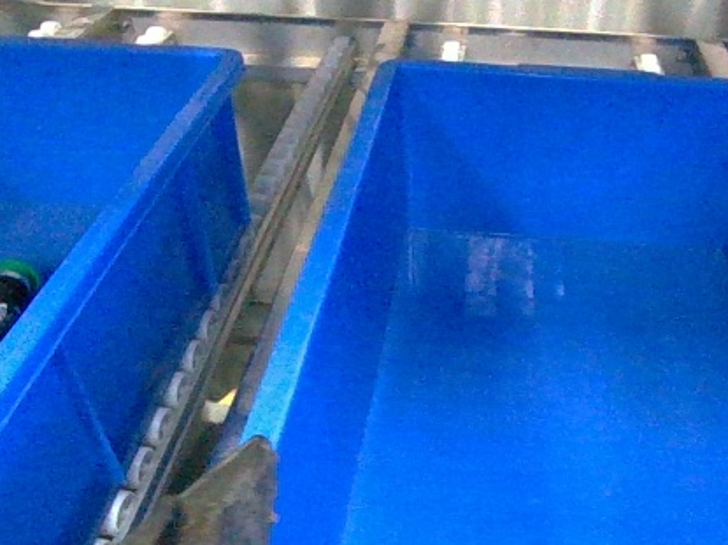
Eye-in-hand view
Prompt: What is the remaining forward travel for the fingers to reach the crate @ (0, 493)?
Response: 16.5 cm

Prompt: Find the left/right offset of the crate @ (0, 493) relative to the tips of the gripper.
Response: 22.0 cm left

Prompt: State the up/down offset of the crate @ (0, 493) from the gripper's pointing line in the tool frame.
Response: 17.0 cm down

